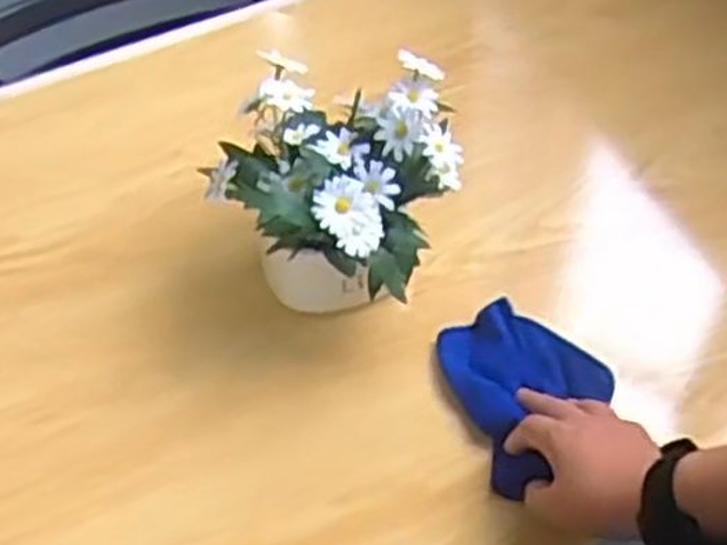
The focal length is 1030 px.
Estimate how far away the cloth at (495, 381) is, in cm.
72.3
